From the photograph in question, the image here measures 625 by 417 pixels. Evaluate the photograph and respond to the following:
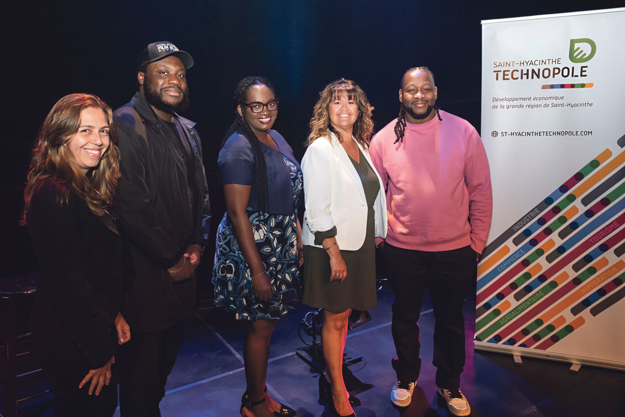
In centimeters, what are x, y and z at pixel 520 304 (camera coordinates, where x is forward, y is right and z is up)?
(289, 141, -65)

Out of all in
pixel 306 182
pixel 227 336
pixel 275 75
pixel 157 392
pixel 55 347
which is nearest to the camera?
pixel 55 347

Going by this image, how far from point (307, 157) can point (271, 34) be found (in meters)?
2.43

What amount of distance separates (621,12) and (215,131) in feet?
9.88

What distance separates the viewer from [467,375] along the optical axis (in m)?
2.73

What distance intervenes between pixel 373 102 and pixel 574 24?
2.22 m

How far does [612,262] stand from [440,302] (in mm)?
1213

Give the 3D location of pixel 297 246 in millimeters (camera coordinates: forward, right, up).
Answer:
(2256, -81, -201)

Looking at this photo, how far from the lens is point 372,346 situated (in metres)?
3.17

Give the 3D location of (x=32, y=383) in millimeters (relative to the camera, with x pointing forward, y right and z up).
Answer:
(2725, -1787, -1116)

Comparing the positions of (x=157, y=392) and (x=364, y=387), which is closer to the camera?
(x=157, y=392)

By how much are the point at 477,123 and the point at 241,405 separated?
326 centimetres

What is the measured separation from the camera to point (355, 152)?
2266mm

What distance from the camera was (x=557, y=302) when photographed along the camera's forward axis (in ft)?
9.20

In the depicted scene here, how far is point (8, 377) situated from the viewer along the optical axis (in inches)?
82.5

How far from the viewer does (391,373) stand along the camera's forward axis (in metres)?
2.79

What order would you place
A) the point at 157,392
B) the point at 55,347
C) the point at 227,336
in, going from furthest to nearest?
the point at 227,336, the point at 157,392, the point at 55,347

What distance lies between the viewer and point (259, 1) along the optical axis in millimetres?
3961

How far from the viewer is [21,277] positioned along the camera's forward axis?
2.26 meters

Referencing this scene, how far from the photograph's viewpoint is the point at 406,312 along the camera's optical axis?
2.42m

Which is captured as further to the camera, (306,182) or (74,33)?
(74,33)

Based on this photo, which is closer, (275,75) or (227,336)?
(227,336)

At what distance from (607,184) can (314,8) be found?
3.14 meters
